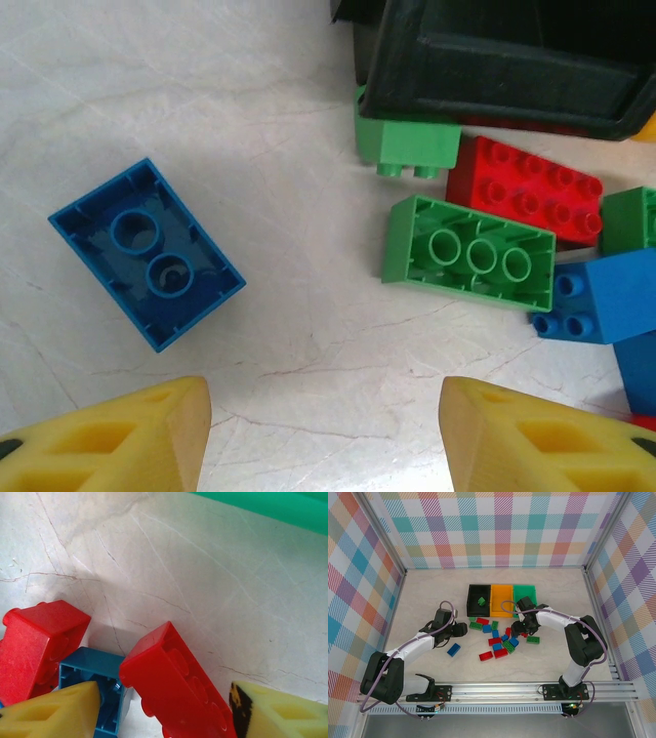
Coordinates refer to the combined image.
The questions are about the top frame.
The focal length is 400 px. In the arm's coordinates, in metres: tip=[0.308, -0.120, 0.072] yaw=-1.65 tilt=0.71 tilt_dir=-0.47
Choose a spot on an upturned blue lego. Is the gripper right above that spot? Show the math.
Upturned blue lego: pixel (143, 252)
Spot straight below the gripper: (277, 374)
Offset right in the image ≈ -0.045 m
Offset up in the image ≈ 0.038 m
Image right, in the arm's axes = (cos(yaw), sin(yaw)) = (cos(-1.65), sin(-1.65)) = (-0.079, -0.997)
Image up, in the arm's axes = (-sin(yaw), cos(yaw)) = (0.997, -0.079)
Move = offset right · image right + offset up · image up = -0.045 · (-0.079, -0.997) + 0.038 · (0.997, -0.079) = (0.041, 0.042) m
Target = tip + move = (0.308, -0.120) + (0.041, 0.042) = (0.349, -0.078) m
Distance to move = √(0.041² + 0.042²) = 0.059 m
Lined up (within 0.02 m)? 0.059 ≥ 0.02, so no
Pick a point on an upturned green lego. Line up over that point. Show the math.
Upturned green lego: pixel (470, 252)
Spot straight below the gripper: (277, 374)
Offset right in the image ≈ 0.070 m
Offset up in the image ≈ 0.044 m
Image right, in the arm's axes = (cos(yaw), sin(yaw)) = (cos(-1.65), sin(-1.65)) = (-0.079, -0.997)
Image up, in the arm's axes = (-sin(yaw), cos(yaw)) = (0.997, -0.079)
Move = offset right · image right + offset up · image up = 0.070 · (-0.079, -0.997) + 0.044 · (0.997, -0.079) = (0.038, -0.073) m
Target = tip + move = (0.308, -0.120) + (0.038, -0.073) = (0.346, -0.193) m
Distance to move = √(0.038² + (-0.073)²) = 0.082 m
Lined up before the move (within 0.02 m)? 0.082 ≥ 0.02, so no
